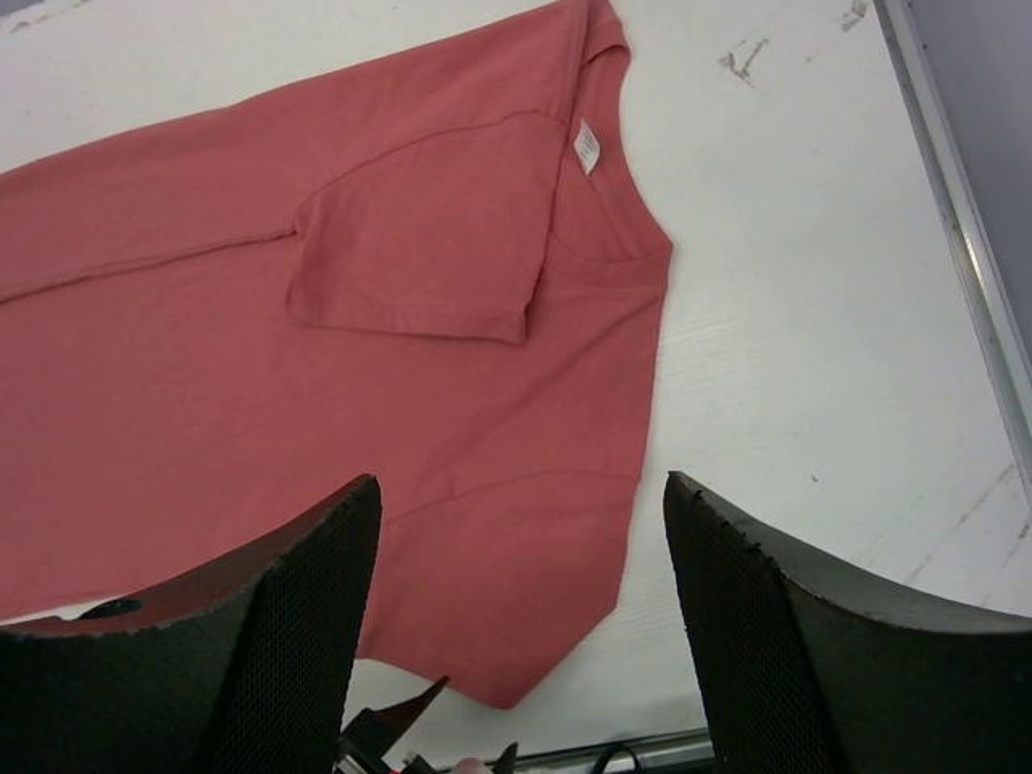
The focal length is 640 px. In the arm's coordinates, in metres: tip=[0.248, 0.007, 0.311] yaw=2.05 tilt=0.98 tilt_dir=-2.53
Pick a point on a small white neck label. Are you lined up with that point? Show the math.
Small white neck label: pixel (587, 147)
Going straight down, the gripper lands at: (613, 460)
Gap right in the image ≈ -0.015 m
Gap up in the image ≈ 0.225 m
Image right, in the arm's axes = (cos(yaw), sin(yaw)) = (cos(2.05), sin(2.05)) = (-0.461, 0.887)
Image up, in the arm's axes = (-sin(yaw), cos(yaw)) = (-0.887, -0.461)
Move = gap right · image right + gap up · image up = -0.015 · (-0.461, 0.887) + 0.225 · (-0.887, -0.461) = (-0.193, -0.117) m
Target = tip + move = (0.248, 0.007) + (-0.193, -0.117) = (0.055, -0.110) m
Length of the move = √((-0.193)² + (-0.117)²) = 0.226 m
Lined up (within 0.02 m)? 0.226 ≥ 0.02, so no
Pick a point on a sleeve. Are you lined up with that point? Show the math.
Sleeve: pixel (423, 242)
Going straight down, the gripper lands at: (613, 460)
Gap right in the image ≈ -0.139 m
Gap up in the image ≈ 0.164 m
Image right, in the arm's axes = (cos(yaw), sin(yaw)) = (cos(2.05), sin(2.05)) = (-0.461, 0.887)
Image up, in the arm's axes = (-sin(yaw), cos(yaw)) = (-0.887, -0.461)
Move = gap right · image right + gap up · image up = -0.139 · (-0.461, 0.887) + 0.164 · (-0.887, -0.461) = (-0.081, -0.199) m
Target = tip + move = (0.248, 0.007) + (-0.081, -0.199) = (0.167, -0.192) m
Length of the move = √((-0.081)² + (-0.199)²) = 0.215 m
Lined up (within 0.02 m)? 0.215 ≥ 0.02, so no
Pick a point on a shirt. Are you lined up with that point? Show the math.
Shirt: pixel (242, 371)
Going straight down, the gripper lands at: (613, 460)
Gap right in the image ≈ -0.291 m
Gap up in the image ≈ 0.070 m
Image right, in the arm's axes = (cos(yaw), sin(yaw)) = (cos(2.05), sin(2.05)) = (-0.461, 0.887)
Image up, in the arm's axes = (-sin(yaw), cos(yaw)) = (-0.887, -0.461)
Move = gap right · image right + gap up · image up = -0.291 · (-0.461, 0.887) + 0.070 · (-0.887, -0.461) = (0.072, -0.290) m
Target = tip + move = (0.248, 0.007) + (0.072, -0.290) = (0.320, -0.283) m
Length of the move = √(0.072² + (-0.290)²) = 0.299 m
Lined up (within 0.02 m)? 0.299 ≥ 0.02, so no
